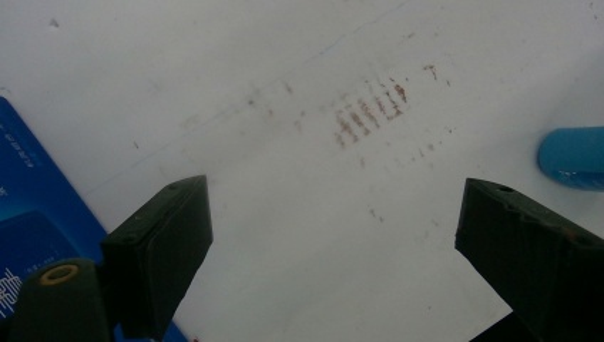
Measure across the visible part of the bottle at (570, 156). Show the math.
True span ≈ 5.2 cm
Endpoints: (570, 128), (570, 187)
Apparent span = 187 - 128 = 59 px
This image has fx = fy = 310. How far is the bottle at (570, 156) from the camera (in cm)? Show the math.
Depth = focal length × true span / apparent span = 310 × 5.2 / 59 = 27.3 cm
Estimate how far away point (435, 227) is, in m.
0.277
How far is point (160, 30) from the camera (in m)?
0.231
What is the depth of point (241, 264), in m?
0.256
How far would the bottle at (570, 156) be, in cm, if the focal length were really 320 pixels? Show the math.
Depth = focal length × true span / apparent span = 320 × 5.2 / 59 = 28.2 cm
